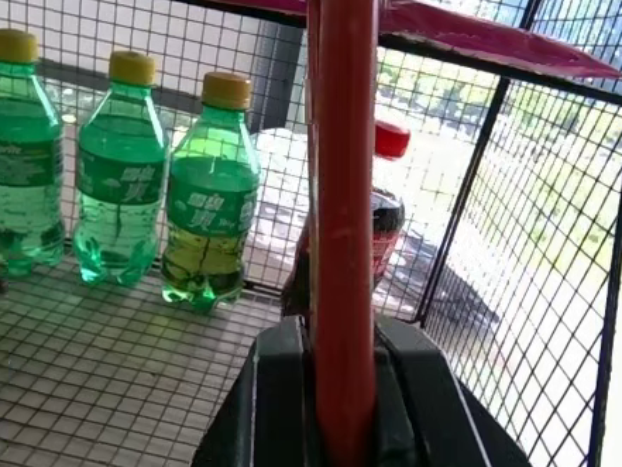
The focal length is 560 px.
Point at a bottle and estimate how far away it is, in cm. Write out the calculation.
Pixel: (120, 141)
Opposite edges: (116, 281), (127, 52)
Apparent size = √((127 - 116)² + (281 - 52)²) = 229 px
Actual size ≈ 14.8 cm
Depth = focal length × actual size / apparent size = 560 × 14.8 / 229 = 36.2 cm
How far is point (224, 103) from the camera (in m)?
0.337
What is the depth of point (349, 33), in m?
0.061
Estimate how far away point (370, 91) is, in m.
0.062
